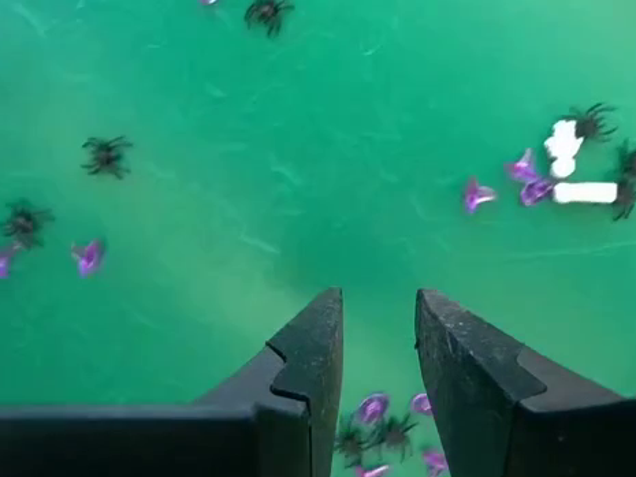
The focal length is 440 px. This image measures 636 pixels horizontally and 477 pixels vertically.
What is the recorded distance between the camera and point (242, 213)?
29.5 centimetres

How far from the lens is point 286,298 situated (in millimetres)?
293

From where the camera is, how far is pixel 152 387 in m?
0.298

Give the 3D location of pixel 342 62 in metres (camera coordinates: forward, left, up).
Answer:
(0.292, -0.017, 0.116)

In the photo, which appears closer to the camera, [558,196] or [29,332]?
[558,196]

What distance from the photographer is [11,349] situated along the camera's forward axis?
11.92 inches

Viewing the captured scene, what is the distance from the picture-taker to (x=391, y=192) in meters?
0.289

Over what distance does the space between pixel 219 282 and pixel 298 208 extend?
7.1 cm

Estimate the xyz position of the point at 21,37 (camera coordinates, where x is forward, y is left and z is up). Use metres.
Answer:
(0.305, 0.195, 0.133)

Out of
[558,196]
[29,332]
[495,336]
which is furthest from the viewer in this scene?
[29,332]

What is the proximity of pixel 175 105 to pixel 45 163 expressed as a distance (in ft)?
0.307

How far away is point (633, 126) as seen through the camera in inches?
10.98

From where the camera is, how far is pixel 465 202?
0.286 metres

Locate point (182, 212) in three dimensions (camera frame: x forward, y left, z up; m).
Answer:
(0.297, 0.088, 0.017)

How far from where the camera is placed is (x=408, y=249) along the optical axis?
288mm

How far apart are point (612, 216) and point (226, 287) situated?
0.258 meters

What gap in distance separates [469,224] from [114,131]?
24.1 centimetres

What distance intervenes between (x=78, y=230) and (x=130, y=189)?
1.71 inches

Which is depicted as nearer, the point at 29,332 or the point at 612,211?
the point at 612,211

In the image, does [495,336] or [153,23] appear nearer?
[495,336]

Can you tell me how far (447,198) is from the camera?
0.941ft

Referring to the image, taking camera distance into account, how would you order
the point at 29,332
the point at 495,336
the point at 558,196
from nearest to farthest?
the point at 495,336, the point at 558,196, the point at 29,332

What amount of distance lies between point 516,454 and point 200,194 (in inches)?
10.45
